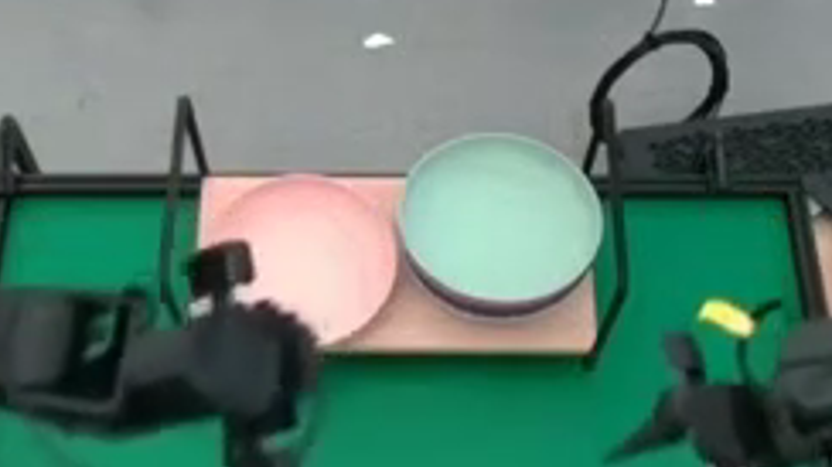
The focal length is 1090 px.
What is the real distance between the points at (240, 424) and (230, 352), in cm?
14.5
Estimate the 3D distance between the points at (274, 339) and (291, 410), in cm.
8.2
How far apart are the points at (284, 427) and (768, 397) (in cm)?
33.6
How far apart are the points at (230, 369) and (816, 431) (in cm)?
39.6
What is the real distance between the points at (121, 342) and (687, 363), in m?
0.396
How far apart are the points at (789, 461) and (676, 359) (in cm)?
10.4
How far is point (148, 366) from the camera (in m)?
0.635
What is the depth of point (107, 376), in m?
0.635
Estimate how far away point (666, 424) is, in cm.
77.9
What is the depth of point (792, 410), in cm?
73.7
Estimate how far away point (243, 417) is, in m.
0.763
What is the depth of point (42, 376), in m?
0.622
